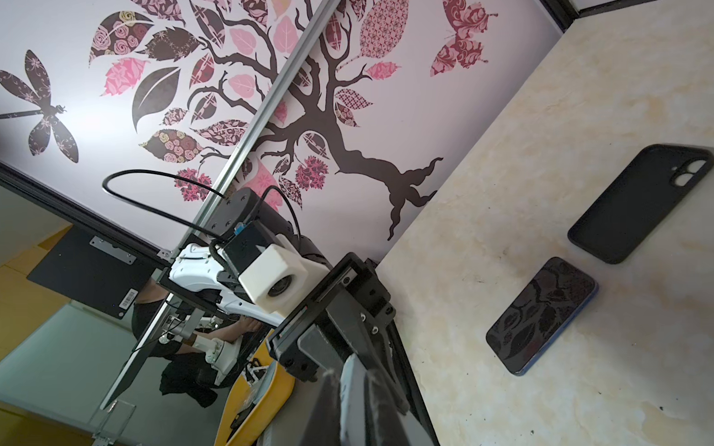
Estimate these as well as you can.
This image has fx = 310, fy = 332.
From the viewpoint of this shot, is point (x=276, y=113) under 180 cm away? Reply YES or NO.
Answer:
YES
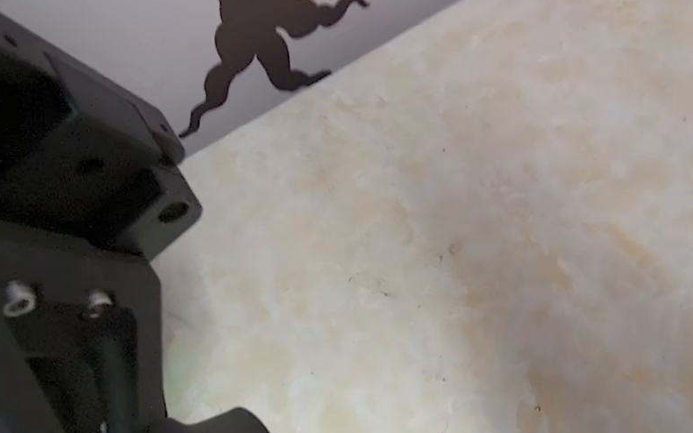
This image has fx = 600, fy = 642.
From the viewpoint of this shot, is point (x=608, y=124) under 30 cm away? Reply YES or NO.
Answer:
NO
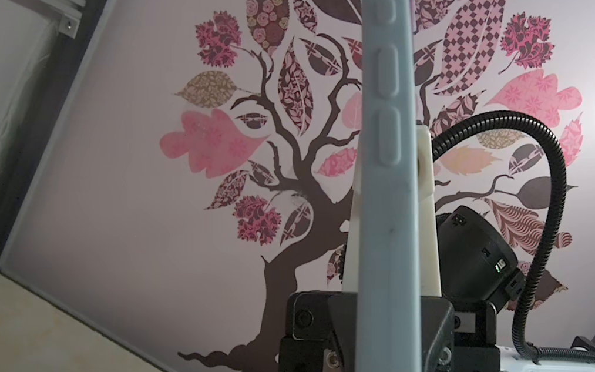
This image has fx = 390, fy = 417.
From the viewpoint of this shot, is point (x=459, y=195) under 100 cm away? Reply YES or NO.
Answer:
YES
